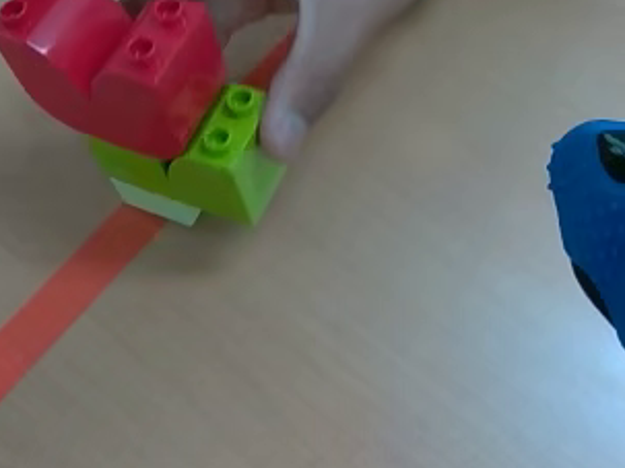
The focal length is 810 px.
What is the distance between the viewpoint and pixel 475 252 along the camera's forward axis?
0.31 m

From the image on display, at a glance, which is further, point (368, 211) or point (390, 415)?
point (368, 211)

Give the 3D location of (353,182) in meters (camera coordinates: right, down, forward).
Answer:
(0.016, -0.021, 0.325)

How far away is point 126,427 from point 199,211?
0.268ft

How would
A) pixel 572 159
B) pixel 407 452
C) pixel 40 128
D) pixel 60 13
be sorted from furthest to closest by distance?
pixel 40 128 → pixel 407 452 → pixel 60 13 → pixel 572 159

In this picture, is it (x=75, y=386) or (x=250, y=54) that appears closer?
(x=75, y=386)

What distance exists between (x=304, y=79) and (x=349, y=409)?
0.12 metres

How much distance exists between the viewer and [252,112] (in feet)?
0.86

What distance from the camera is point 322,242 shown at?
1.038ft

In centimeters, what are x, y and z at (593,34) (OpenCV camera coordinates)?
(12.4, -8.8, 34.8)

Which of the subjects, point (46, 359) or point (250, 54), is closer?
point (46, 359)

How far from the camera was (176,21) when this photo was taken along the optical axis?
230 mm

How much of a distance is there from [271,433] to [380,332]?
0.05m

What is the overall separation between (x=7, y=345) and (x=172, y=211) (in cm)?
7.8

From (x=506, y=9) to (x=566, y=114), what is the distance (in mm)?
58

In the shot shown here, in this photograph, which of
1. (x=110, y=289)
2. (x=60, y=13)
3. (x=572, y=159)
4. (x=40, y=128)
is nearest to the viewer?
(x=572, y=159)

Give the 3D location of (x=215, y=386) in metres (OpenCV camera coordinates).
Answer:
(-0.035, 0.054, 0.297)

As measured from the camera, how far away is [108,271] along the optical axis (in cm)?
31.4

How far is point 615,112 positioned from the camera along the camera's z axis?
0.33 m

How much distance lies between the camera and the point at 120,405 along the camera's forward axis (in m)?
0.29

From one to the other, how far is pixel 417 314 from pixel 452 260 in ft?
0.08

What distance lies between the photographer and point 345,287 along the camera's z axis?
0.31 metres

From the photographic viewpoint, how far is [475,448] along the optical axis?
28.8 centimetres
